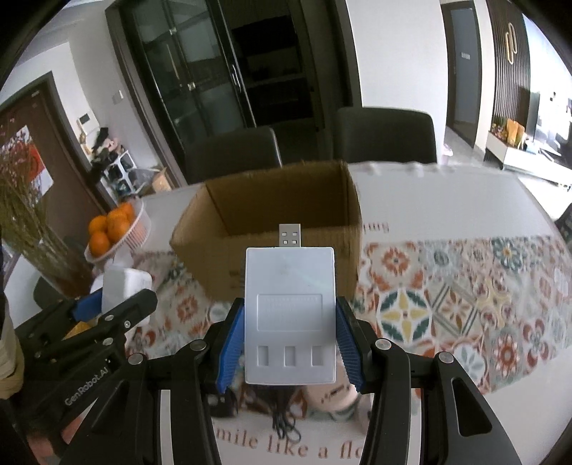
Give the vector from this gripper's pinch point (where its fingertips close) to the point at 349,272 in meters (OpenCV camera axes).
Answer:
(0.069, -0.007, 0.121)

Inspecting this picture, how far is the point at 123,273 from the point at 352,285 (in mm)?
252

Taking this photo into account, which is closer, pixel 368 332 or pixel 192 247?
pixel 368 332

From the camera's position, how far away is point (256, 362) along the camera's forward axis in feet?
0.329

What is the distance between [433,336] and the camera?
247 millimetres

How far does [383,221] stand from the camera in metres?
0.410

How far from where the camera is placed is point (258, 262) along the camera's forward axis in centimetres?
11.5

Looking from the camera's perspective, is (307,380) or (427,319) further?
(427,319)

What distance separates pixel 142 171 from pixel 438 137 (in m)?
2.279

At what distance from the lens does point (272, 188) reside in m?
0.341

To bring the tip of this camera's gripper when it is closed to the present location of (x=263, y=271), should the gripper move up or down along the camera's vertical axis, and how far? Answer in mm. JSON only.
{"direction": "up", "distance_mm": 24}

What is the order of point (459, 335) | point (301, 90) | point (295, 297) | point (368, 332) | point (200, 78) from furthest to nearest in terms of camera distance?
point (301, 90) → point (200, 78) → point (459, 335) → point (295, 297) → point (368, 332)

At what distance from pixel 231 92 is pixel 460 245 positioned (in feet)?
5.023

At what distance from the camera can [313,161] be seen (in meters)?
1.971

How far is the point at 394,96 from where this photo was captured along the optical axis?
992 mm

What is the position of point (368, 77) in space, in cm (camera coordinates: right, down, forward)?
(45.7, -97.0, 93.3)

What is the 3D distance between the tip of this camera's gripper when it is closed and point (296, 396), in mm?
194

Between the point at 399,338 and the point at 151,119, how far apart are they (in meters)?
1.932

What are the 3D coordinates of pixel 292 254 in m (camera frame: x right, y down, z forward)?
(0.002, 0.004, 0.116)

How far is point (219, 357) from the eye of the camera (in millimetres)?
69

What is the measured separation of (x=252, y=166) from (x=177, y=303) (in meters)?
0.470

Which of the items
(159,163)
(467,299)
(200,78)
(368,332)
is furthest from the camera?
(159,163)

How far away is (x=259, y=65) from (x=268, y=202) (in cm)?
302.0

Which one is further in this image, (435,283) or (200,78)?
(200,78)

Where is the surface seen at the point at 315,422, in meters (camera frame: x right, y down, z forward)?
(0.033, 0.222, 0.211)

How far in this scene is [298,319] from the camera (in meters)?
0.106

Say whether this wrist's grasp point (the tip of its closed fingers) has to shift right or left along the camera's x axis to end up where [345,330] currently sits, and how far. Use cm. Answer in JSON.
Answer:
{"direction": "right", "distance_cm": 2.3}
